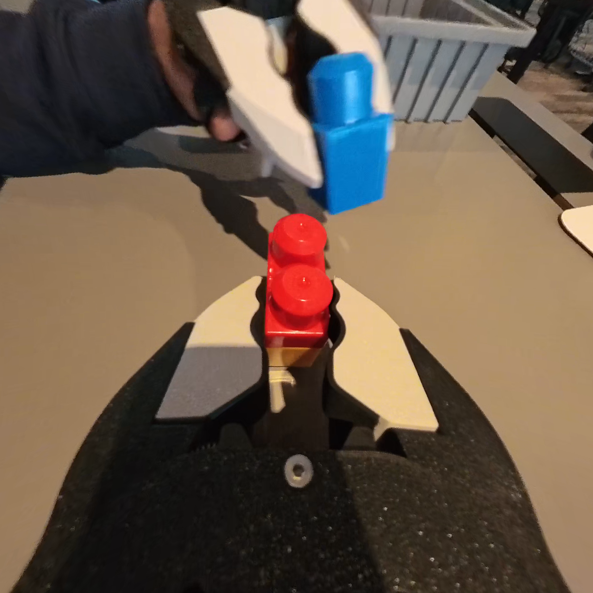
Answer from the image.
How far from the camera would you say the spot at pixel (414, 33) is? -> The depth of the spot at pixel (414, 33) is 27.1 cm.
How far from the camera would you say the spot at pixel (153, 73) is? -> The depth of the spot at pixel (153, 73) is 18.8 cm.
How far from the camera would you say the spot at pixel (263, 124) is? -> The depth of the spot at pixel (263, 124) is 11.3 cm.
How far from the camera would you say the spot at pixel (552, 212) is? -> The depth of the spot at pixel (552, 212) is 28.9 cm.
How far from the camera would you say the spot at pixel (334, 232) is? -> The depth of the spot at pixel (334, 232) is 24.0 cm.
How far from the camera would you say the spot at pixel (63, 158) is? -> The depth of the spot at pixel (63, 158) is 22.6 cm.
